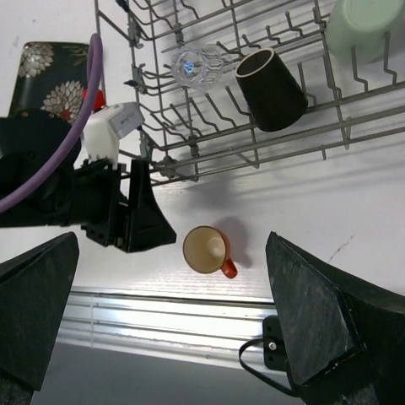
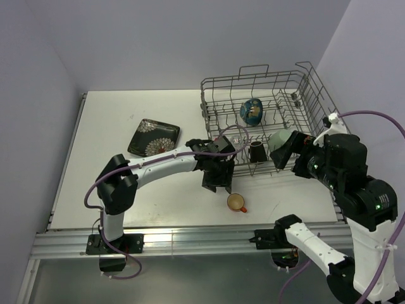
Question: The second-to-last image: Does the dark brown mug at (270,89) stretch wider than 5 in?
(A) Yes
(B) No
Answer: (B)

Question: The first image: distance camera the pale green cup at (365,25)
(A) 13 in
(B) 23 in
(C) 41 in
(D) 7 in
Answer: (A)

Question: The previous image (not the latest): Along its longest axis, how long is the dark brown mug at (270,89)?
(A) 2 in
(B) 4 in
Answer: (B)

